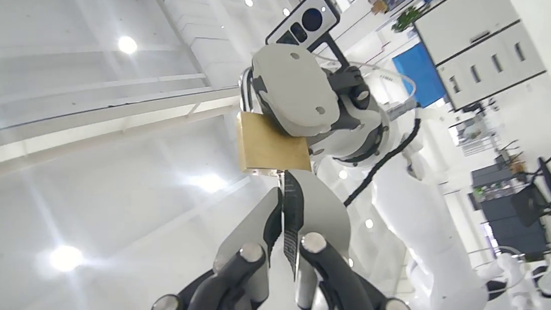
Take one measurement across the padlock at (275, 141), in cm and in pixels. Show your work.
Real size ~ 3.9 cm
Edge pixels: (237, 143), (306, 140)
Size in the image = sqrt((306 - 237)**2 + (143 - 140)**2) = 69 px
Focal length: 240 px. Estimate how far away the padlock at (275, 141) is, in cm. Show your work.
Distance = focal length * real size / size in the image = 240 * 3.9 / 69 = 13.6 cm
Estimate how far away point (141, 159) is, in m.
2.762
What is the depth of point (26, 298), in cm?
181.7
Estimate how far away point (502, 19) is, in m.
1.320
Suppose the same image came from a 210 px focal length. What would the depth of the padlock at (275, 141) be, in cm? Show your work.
Distance = focal length * real size / size in the image = 210 * 3.9 / 69 = 11.9 cm
